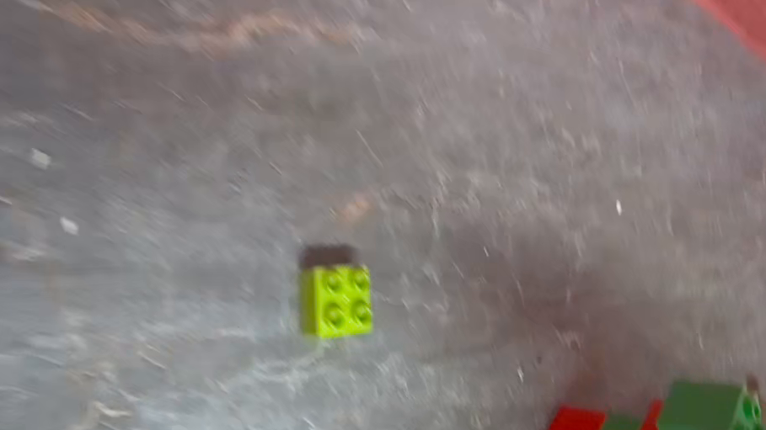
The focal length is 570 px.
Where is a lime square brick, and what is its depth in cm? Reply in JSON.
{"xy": [334, 289], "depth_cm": 28.8}
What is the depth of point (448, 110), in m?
0.40
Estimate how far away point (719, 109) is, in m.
0.67
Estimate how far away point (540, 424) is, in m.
0.39
